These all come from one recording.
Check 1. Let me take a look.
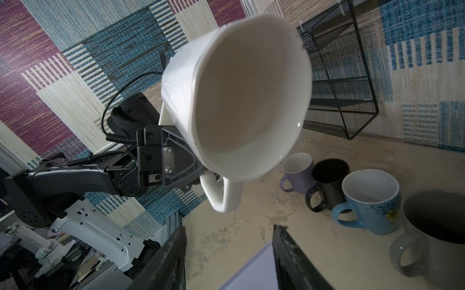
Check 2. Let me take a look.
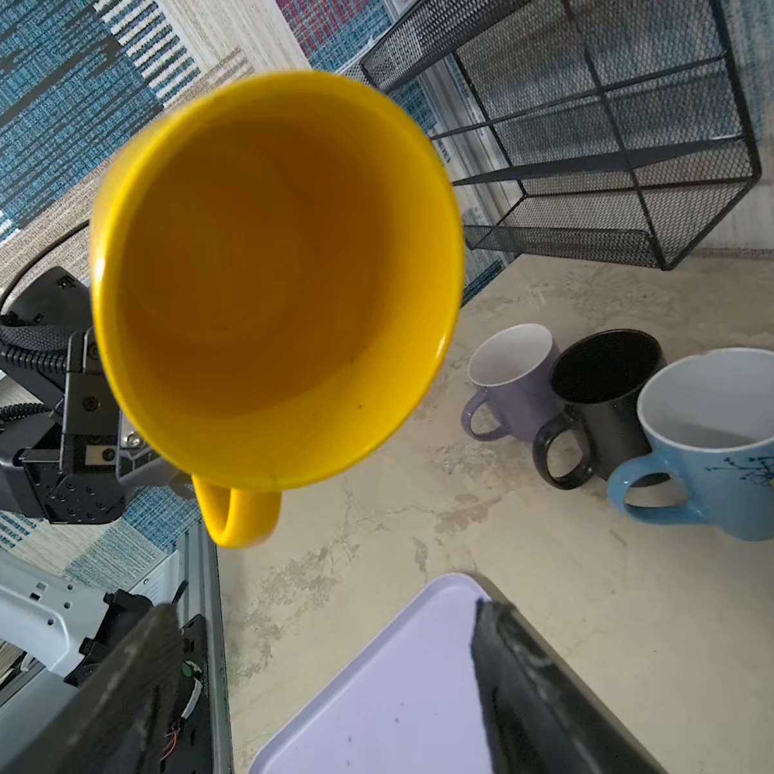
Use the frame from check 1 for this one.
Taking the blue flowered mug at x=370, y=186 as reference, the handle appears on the left side in the photo.
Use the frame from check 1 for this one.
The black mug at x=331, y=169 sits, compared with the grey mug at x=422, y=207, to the left in the photo.
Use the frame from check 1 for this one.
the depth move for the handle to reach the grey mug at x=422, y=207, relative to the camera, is farther
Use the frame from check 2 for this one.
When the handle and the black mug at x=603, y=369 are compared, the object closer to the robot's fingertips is the handle.
